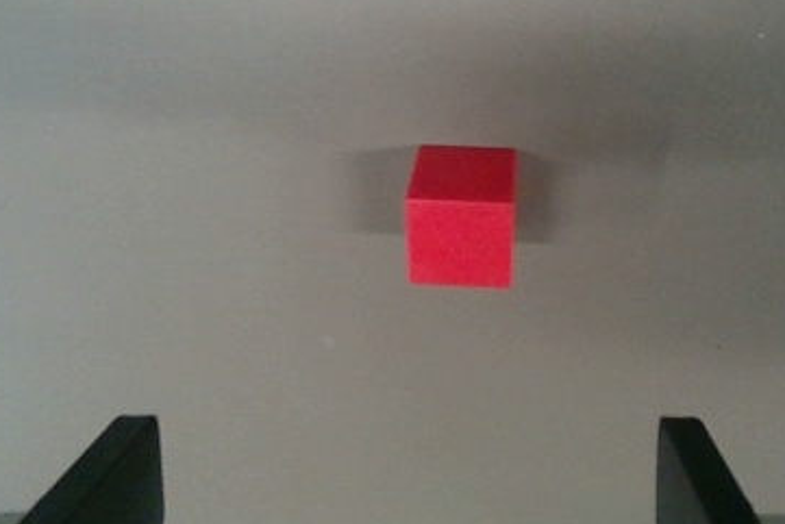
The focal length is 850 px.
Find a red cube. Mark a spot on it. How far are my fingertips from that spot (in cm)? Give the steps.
Where the fingertips would meet: pixel (410, 471), depth ≈ 16.4 cm
Red cube: pixel (459, 207), depth ≈ 26.0 cm
Forward = object depth - fingertip depth = 26.0 - 16.4 = 9.6 cm
Right of the fingertips ≈ 0.9 cm
Down from the fingertips ≈ -4.5 cm
Straight-line distance = √(forward² + right² + down²) = √(9.6² + 0.9² + (-4.5)²) = 10.6 cm
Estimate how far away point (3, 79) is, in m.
0.293
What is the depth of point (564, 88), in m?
0.284
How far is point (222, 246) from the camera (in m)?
0.327
